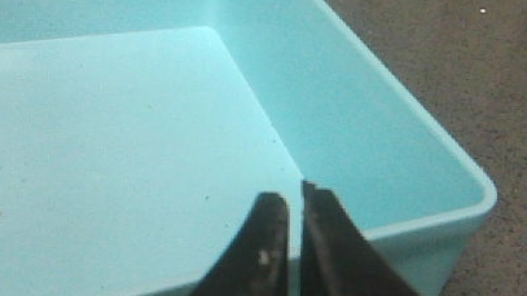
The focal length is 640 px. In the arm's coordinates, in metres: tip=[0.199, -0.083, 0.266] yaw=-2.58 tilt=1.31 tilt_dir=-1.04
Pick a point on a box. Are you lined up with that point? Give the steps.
Box: at (110, 67)
Going straight down, the gripper lands: below the image
Offset right in the image ≈ -0.095 m
Offset up in the image ≈ 0.276 m
Image right, in the arm's axes = (cos(yaw), sin(yaw)) = (cos(-2.58), sin(-2.58)) = (-0.846, -0.533)
Image up, in the arm's axes = (-sin(yaw), cos(yaw)) = (0.533, -0.846)
Move = offset right × image right + offset up × image up = -0.095 × (-0.846, -0.533) + 0.276 × (0.533, -0.846) = (0.227, -0.183) m
New position = tip + move = (0.199, -0.083) + (0.227, -0.183) = (0.426, -0.266) m
Distance to move = √(0.227² + (-0.183)²) = 0.292 m
Lined up (within 0.02 m)? 0.292 ≥ 0.02, so no
